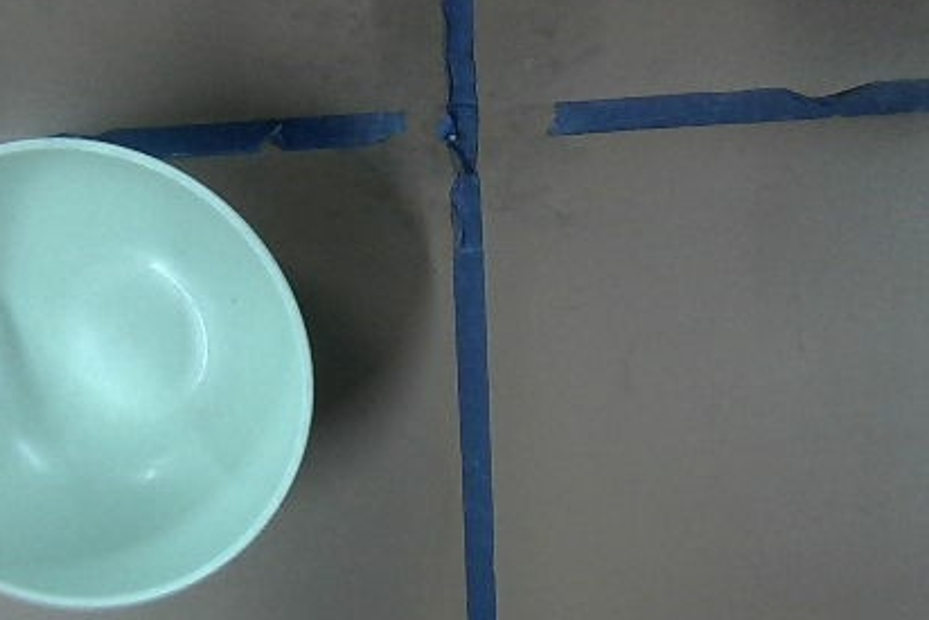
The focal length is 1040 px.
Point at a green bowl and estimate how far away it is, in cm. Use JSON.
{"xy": [71, 350], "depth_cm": 33.9}
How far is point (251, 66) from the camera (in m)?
0.32
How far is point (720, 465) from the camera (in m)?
0.35
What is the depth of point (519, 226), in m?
0.33
